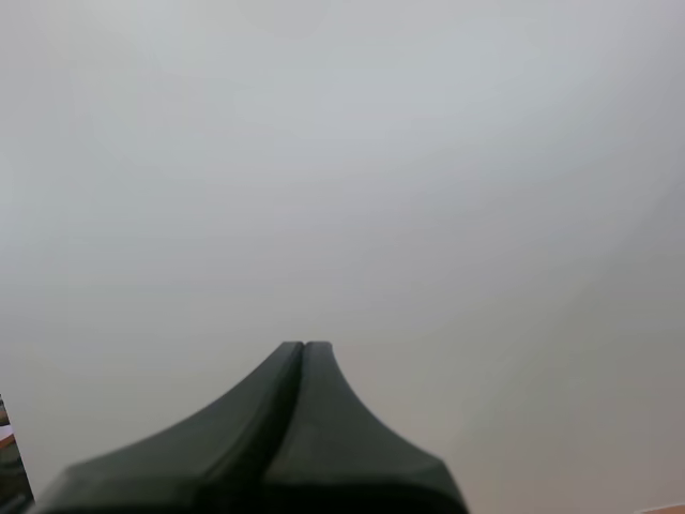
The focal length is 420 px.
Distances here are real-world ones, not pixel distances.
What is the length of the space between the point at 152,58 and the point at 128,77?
0.118 feet

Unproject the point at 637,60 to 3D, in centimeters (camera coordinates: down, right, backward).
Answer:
(-22.4, 32.9, -47.3)

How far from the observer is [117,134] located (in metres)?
0.493

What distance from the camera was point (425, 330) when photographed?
0.500 m

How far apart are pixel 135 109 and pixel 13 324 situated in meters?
0.312

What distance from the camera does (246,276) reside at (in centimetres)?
50.6

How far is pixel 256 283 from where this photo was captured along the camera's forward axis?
0.506 meters

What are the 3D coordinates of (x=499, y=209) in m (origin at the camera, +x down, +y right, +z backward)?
(-0.055, 0.175, -0.488)

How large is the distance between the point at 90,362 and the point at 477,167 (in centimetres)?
53.4

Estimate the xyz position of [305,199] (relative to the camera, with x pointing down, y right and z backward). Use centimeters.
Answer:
(-6.7, -5.3, -49.7)

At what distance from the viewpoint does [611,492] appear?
19.50 inches

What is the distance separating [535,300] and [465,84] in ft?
0.876

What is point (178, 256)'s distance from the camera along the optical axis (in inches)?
19.94

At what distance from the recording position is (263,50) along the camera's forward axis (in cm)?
48.5

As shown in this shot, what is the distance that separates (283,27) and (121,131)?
0.748 ft

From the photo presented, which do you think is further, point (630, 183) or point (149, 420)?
point (149, 420)

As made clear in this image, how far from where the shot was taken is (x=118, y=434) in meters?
0.525

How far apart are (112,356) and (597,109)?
2.151ft

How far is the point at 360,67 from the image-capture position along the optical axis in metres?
0.486
